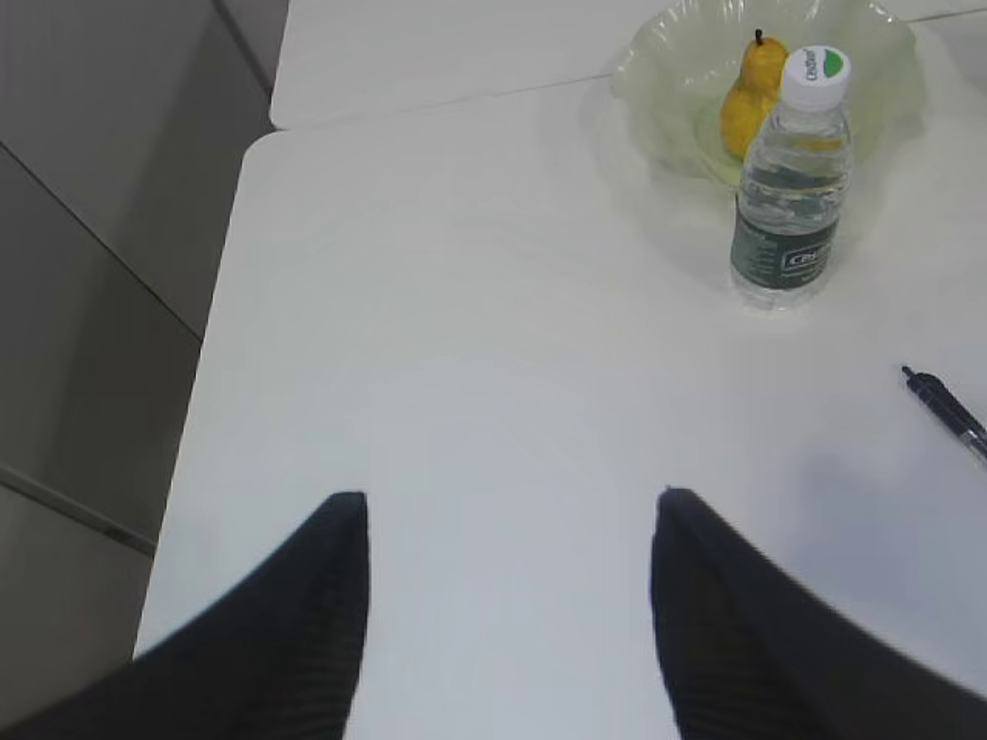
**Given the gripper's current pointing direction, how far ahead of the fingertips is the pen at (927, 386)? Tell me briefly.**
Looks like 31.7 centimetres.

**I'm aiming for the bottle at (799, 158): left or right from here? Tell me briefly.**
Going by the photo, right.

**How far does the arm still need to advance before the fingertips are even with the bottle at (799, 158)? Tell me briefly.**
Approx. 31.7 centimetres.

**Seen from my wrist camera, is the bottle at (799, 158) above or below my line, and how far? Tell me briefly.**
1.9 centimetres up in the wrist view.

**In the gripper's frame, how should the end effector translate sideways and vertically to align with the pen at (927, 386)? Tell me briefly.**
The gripper should go 25.4 centimetres right and 11.4 centimetres down.

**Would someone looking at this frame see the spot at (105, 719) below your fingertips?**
Yes.

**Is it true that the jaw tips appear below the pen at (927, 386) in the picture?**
Yes.

